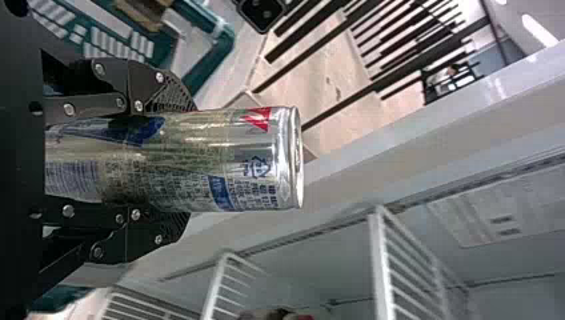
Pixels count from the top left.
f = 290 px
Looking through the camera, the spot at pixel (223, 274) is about 46.8 cm away.
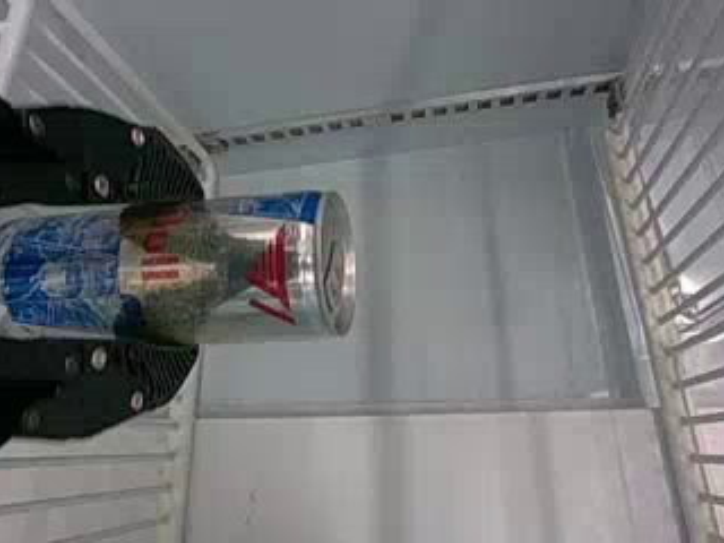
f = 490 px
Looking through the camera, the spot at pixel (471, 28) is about 26.3 cm away.
